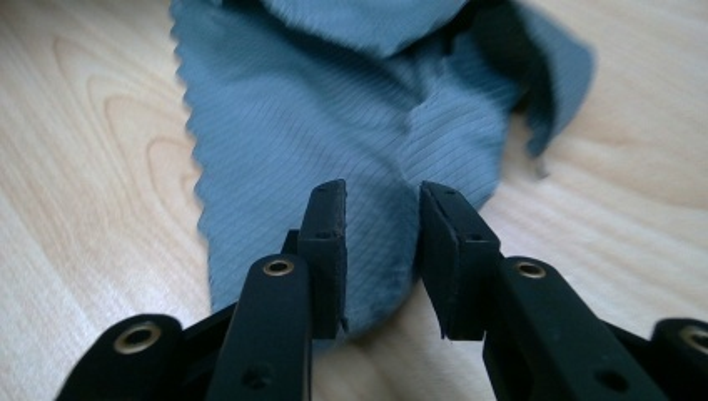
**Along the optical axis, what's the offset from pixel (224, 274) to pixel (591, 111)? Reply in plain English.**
With pixel (224, 274) set to zero depth, pixel (591, 111) sits at 4.5 cm.

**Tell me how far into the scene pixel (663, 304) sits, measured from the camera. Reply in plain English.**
The camera is separated from pixel (663, 304) by 10.9 cm.

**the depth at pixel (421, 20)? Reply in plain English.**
The depth of pixel (421, 20) is 12.9 cm.

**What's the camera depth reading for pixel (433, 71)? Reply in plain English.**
Pixel (433, 71) appears at a camera distance of 13.0 cm.

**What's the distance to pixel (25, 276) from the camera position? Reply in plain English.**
Along the camera's viewing axis, pixel (25, 276) is 10.9 cm out.

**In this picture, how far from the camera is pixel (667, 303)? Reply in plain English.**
The depth of pixel (667, 303) is 11.0 cm.

